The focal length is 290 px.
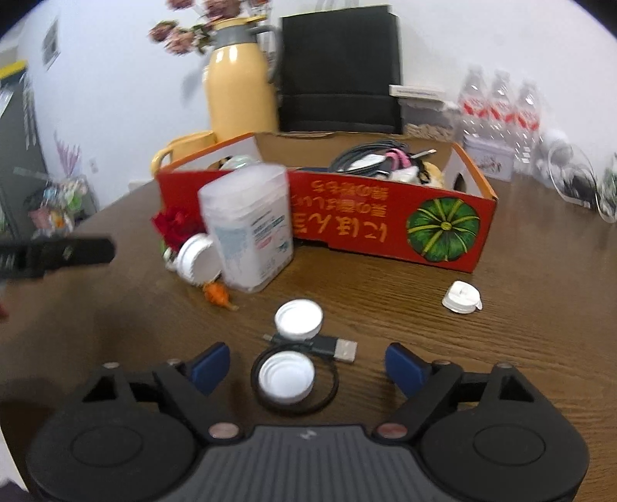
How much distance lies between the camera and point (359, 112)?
507 millimetres

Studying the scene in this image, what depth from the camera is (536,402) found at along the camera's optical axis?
5.9 centimetres

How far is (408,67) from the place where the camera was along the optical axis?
48.9 cm

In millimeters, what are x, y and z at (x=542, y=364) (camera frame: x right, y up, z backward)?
(163, -60, -144)

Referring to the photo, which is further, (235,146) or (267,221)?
(235,146)

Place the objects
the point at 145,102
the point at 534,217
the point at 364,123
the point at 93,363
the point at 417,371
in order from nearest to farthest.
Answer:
the point at 417,371, the point at 93,363, the point at 534,217, the point at 364,123, the point at 145,102

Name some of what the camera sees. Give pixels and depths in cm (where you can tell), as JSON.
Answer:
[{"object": "white clip", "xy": [461, 296], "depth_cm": 19.1}, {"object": "black USB cable", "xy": [327, 346]}, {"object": "white cap", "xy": [286, 375], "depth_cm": 15.3}, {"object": "red cardboard box", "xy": [346, 216], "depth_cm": 23.0}, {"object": "frosted plastic container", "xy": [246, 228], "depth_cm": 18.7}]

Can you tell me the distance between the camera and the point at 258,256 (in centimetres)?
20.5

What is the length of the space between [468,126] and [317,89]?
33.0cm

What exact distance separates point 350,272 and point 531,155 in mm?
567

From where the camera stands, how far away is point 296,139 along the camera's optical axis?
1.381ft

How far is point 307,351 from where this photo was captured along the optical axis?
0.561 feet

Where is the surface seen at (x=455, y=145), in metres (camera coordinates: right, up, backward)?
(0.206, 0.188, -0.335)

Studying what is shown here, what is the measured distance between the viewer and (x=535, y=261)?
9.26 inches

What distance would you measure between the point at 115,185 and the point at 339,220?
153.4 cm

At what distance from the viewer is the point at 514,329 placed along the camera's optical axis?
172mm

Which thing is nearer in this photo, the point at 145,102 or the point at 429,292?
the point at 429,292

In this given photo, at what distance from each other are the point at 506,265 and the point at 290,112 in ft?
1.801
